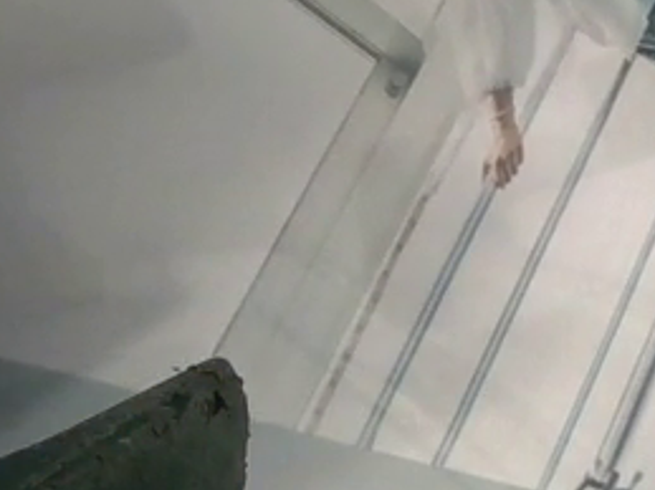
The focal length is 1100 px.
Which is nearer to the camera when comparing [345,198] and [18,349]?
[18,349]

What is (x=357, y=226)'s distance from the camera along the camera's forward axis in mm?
191

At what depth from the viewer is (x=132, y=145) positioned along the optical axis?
0.524ft

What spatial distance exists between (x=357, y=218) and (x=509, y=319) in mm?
54

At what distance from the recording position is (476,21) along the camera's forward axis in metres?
0.189

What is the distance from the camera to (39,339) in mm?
163

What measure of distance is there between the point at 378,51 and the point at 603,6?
55mm

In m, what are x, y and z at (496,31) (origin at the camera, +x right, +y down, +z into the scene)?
(0.030, -0.038, 0.193)

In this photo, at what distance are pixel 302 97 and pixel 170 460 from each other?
65 millimetres

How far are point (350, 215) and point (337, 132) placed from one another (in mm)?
16

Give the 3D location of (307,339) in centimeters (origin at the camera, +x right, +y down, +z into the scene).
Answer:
(-0.3, 1.6, 19.5)

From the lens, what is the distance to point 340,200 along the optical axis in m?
0.186

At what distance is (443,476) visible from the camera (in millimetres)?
235

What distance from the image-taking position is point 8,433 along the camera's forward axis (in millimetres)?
167

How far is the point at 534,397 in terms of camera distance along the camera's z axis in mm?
246

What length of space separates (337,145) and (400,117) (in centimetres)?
1.3

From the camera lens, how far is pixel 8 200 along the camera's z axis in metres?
0.153

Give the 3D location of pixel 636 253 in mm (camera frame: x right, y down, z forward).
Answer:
(72, 2, 249)

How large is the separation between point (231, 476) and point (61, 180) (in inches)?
1.76
